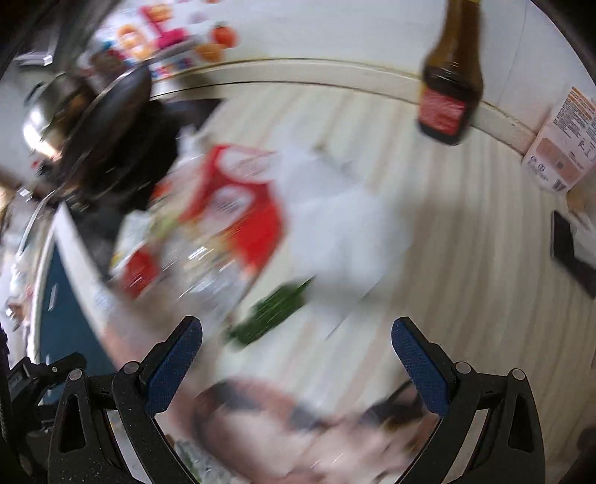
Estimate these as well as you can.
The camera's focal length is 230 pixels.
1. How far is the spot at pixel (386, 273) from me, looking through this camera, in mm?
211
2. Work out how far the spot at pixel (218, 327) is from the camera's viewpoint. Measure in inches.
9.2
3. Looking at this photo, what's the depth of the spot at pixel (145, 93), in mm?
241
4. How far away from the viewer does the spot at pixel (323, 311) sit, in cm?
21.4
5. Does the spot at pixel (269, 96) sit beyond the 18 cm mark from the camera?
yes
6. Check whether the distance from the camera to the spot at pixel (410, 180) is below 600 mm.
yes
